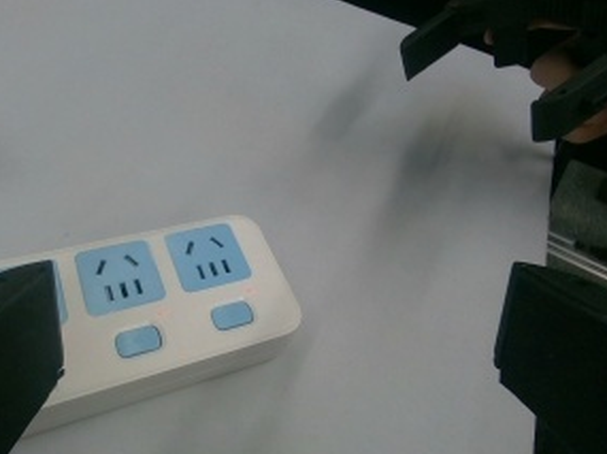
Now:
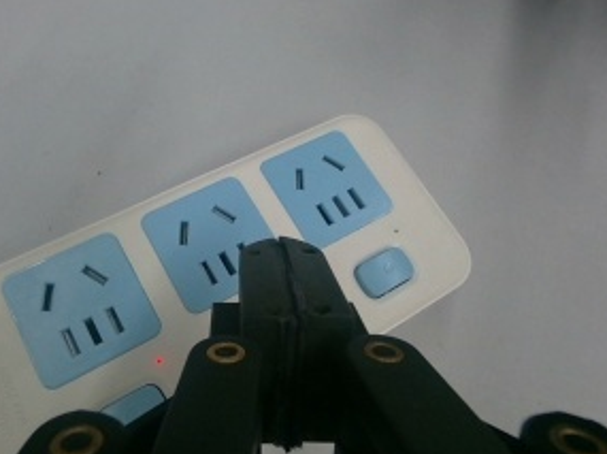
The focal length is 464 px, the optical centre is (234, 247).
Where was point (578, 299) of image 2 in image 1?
[406, 377]
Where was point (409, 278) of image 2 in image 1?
[250, 321]
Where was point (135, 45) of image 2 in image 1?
[116, 160]
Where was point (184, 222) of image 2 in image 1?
[103, 261]
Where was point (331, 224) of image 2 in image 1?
[203, 279]
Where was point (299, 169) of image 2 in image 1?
[191, 242]
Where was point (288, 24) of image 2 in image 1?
[228, 161]
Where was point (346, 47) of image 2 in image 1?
[265, 180]
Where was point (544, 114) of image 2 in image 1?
[408, 243]
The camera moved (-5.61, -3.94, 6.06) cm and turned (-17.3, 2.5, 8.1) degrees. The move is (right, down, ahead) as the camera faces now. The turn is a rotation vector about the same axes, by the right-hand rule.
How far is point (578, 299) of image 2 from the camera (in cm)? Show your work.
Match in image 1: (406, 377)
Lens distortion: small
Without the rotation = (406, 377) rotated by (17.3, -2.5, -8.1) degrees = (385, 210)
Shift in x = 385 − 578 = -193 px
Pixels from centre = 385 − 234 = 151 px
Depth = (focal length × move right − pixels from centre × move ahead) ÷ shift = (464 × (-5.61) − 151 × 6.06) ÷ (-193) = (-2603.04 − 915.06) ÷ (-193) = -3518.1 ÷ (-193) = 18.2 cm
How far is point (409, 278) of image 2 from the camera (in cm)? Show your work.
Match in image 1: (250, 321)
Lens distortion: small
Without the rotation = (250, 321) rotated by (17.3, -2.5, -8.1) degrees = (230, 179)
Shift in x = 230 − 409 = -179 px
Pixels from centre = 230 − 234 = -4 px
Depth = (focal length × move right − pixels from centre × move ahead) ÷ shift = (464 × (-5.61) − (-4) × 6.06) ÷ (-179) = (-2603.04 − (-24.24)) ÷ (-179) = -2578.8 ÷ (-179) = 14.4 cm
